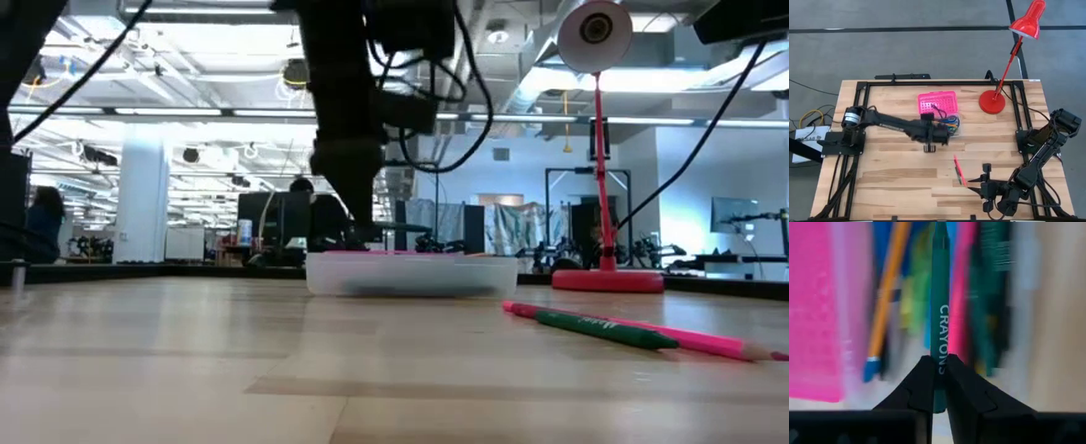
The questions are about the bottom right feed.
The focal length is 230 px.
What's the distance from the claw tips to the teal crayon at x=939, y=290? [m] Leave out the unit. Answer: 0.037
